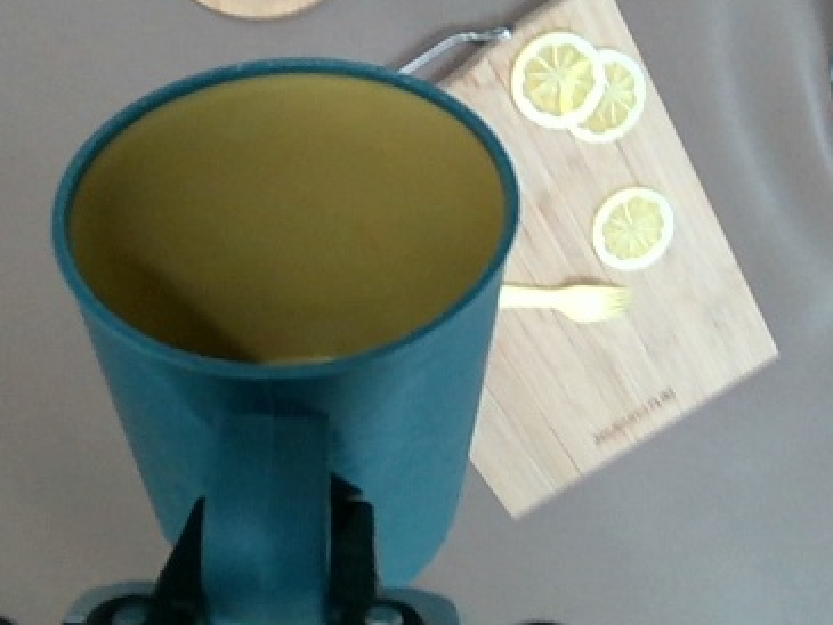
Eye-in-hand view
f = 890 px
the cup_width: 7 cm.
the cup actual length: 11 cm.
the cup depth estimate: 20 cm.
